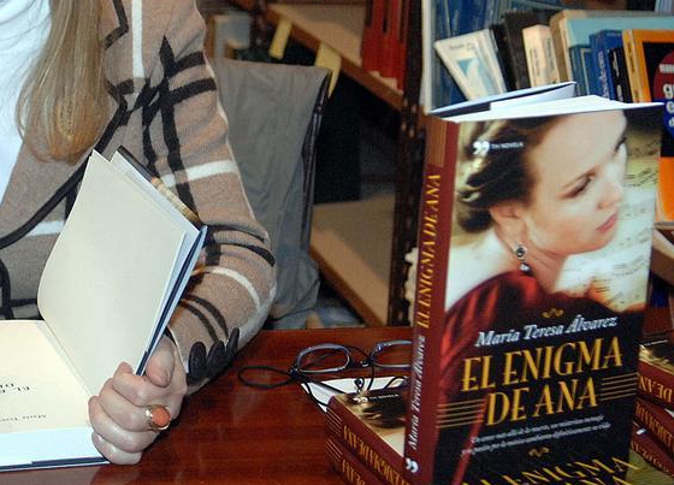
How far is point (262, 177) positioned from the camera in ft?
6.61

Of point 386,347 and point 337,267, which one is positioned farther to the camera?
point 337,267

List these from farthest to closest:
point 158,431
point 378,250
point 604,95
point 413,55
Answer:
1. point 378,250
2. point 413,55
3. point 604,95
4. point 158,431

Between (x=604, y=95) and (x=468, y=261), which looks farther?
(x=604, y=95)

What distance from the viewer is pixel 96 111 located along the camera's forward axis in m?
1.55

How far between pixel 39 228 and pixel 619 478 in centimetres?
79

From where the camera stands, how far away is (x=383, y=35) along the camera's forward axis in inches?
95.9

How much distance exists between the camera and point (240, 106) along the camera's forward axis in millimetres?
2029

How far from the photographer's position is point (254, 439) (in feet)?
3.88

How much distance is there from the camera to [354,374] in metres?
1.33

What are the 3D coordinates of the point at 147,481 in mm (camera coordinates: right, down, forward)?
(-155, 195, 1091)

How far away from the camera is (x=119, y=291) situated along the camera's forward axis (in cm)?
113

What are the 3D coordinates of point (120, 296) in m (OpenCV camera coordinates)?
(-0.18, 0.05, 1.12)

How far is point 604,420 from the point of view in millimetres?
1023

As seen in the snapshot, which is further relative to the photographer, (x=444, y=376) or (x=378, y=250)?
(x=378, y=250)

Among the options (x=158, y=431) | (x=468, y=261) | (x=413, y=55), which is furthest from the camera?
(x=413, y=55)

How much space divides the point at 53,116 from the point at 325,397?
51 cm

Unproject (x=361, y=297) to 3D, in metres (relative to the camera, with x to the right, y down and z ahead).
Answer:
(0.04, 0.10, 2.45)

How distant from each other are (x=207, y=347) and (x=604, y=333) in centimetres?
44

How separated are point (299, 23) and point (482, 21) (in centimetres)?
84

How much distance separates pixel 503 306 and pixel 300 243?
108 centimetres

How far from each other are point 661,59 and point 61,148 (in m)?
0.75

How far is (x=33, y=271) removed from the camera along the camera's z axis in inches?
61.2
